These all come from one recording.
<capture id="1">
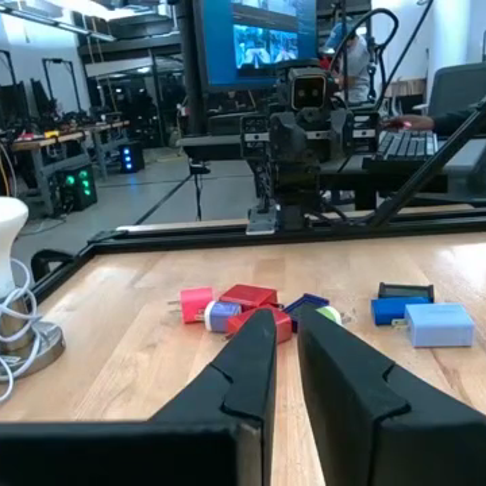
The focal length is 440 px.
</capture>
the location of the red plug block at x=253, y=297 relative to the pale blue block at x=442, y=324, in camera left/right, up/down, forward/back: 17.9 cm left, 1.8 cm up and 7.3 cm forward
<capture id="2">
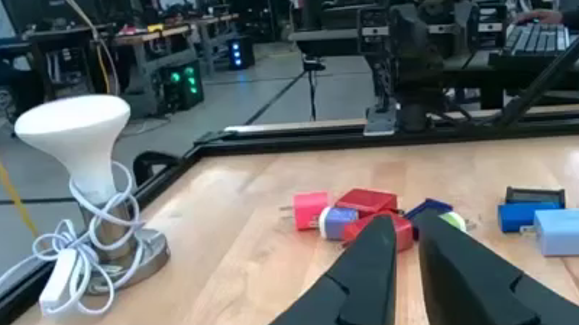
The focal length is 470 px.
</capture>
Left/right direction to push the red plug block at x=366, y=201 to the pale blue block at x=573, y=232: right.
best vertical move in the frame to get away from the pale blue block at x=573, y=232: up
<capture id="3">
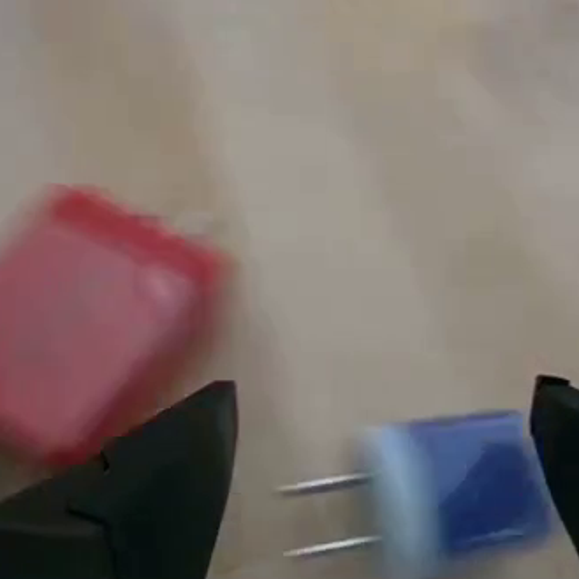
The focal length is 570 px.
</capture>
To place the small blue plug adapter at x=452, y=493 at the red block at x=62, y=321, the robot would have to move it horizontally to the left in the image.
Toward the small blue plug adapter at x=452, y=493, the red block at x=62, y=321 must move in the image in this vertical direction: down.
